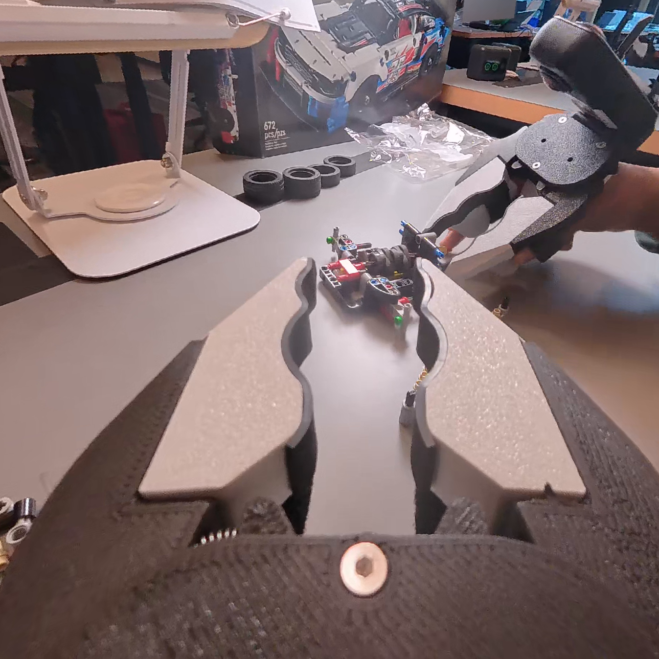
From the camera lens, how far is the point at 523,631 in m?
0.046

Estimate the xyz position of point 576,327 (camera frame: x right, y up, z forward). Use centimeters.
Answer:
(19.2, 0.3, 28.7)

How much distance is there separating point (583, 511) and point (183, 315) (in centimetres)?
27.2

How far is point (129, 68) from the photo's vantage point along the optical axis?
1596 millimetres

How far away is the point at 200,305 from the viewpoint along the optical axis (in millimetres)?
298

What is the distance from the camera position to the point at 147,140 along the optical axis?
1.784m

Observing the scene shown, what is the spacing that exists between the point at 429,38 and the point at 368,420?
2.137 feet

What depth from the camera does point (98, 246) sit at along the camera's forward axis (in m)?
0.346

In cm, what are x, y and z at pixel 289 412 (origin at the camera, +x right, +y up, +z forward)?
(-0.7, -1.5, 7.9)

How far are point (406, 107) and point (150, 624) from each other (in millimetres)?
740

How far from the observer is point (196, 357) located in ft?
0.306

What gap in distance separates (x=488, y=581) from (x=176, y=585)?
38mm

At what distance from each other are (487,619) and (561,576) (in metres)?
0.011

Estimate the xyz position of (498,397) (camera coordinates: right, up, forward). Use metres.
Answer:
(0.035, -0.013, 0.078)

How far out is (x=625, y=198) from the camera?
27.3 centimetres

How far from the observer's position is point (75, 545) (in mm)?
62

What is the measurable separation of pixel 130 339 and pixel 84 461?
8.51 inches

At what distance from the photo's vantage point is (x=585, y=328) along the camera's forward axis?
28.5 cm
